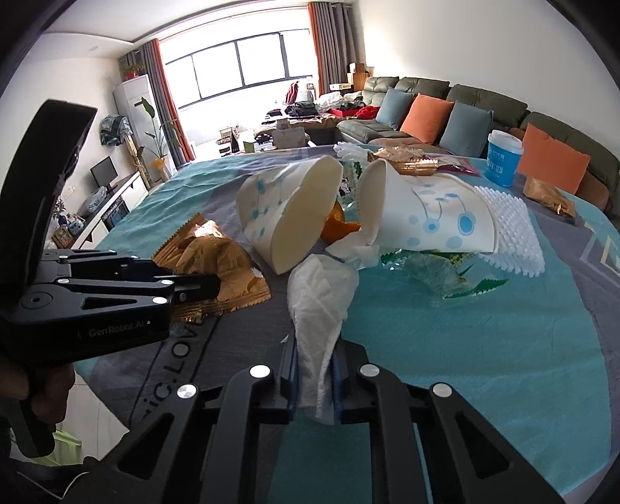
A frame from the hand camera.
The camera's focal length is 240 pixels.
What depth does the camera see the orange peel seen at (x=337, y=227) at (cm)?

approximately 17.1 cm

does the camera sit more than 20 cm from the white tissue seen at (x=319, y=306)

no

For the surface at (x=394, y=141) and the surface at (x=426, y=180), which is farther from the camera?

the surface at (x=394, y=141)

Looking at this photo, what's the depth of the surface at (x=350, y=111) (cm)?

approximately 219.1 cm

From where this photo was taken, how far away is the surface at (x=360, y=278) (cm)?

approximately 16.5 cm

